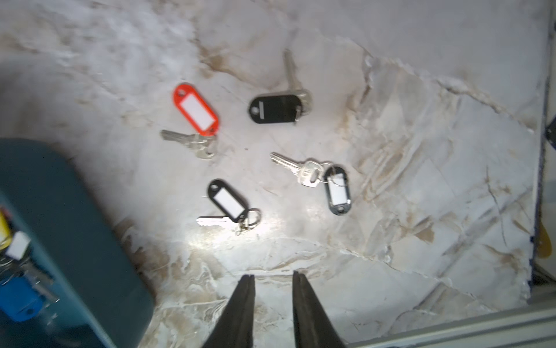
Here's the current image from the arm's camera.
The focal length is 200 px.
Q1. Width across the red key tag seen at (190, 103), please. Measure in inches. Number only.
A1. 0.9

